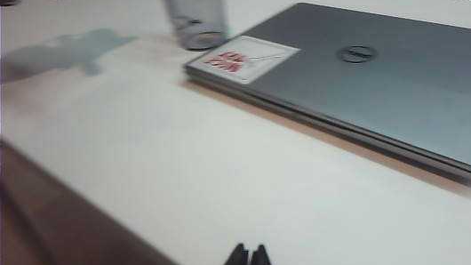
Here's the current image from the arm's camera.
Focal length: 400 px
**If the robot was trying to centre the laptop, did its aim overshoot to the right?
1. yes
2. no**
2.

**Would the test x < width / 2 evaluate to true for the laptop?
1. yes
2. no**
2.

